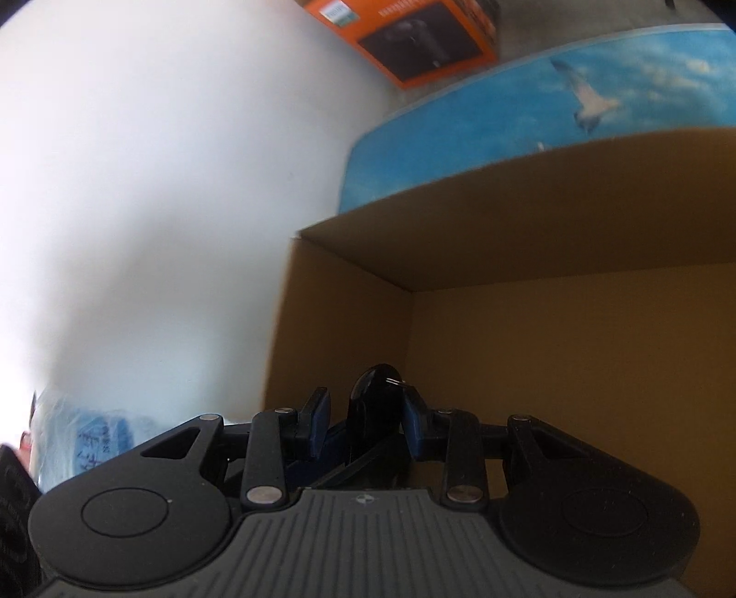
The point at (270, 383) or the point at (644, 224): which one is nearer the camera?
the point at (644, 224)

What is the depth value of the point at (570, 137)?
0.201 m

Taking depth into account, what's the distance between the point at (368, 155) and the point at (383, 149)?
0.023 m

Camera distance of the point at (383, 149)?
0.348 m

